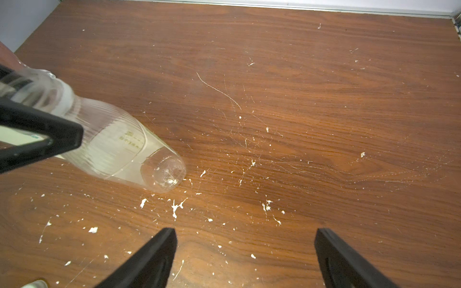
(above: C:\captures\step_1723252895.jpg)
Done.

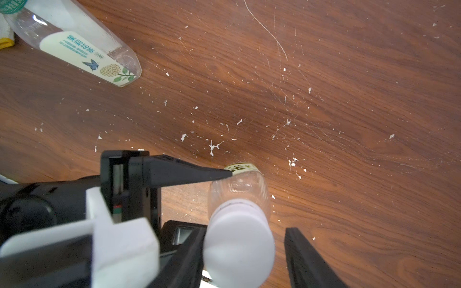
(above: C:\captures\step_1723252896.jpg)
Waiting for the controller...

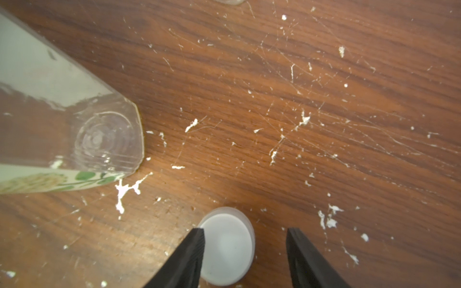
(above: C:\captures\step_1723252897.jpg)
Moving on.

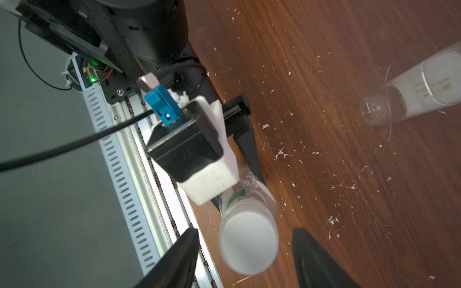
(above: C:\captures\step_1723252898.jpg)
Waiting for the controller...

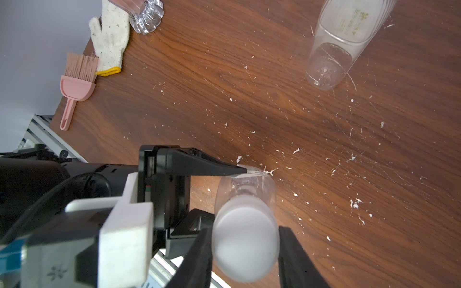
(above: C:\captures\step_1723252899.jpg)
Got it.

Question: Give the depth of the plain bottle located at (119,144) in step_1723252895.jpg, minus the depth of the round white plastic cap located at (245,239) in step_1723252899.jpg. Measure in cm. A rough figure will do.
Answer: 7cm.

